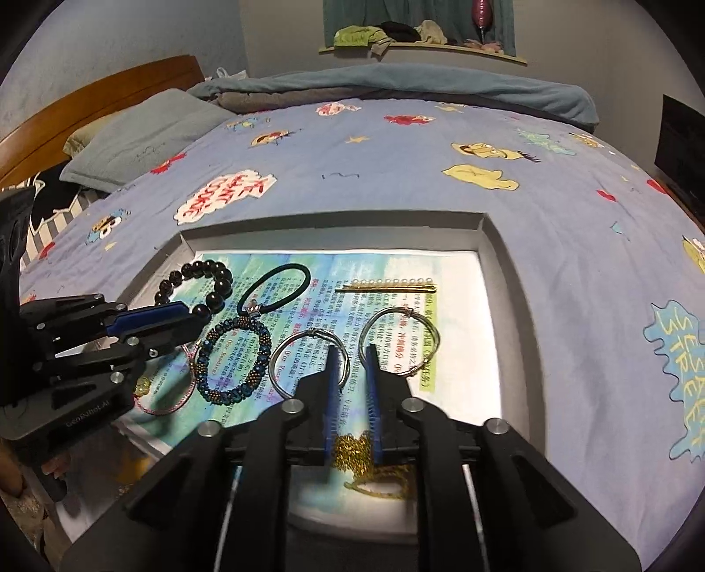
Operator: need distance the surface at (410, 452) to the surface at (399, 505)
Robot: 5.0 cm.
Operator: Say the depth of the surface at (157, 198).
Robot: 40.7 cm.
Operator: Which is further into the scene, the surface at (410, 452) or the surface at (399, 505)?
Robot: The surface at (399, 505).
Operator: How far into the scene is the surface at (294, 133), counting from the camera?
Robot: 55.6 cm.
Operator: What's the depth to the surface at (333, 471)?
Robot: 10.3 cm.
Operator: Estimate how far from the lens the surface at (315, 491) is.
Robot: 9.6 cm.
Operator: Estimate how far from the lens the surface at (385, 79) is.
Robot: 79.6 cm.
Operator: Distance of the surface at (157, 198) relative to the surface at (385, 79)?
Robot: 88.9 cm.
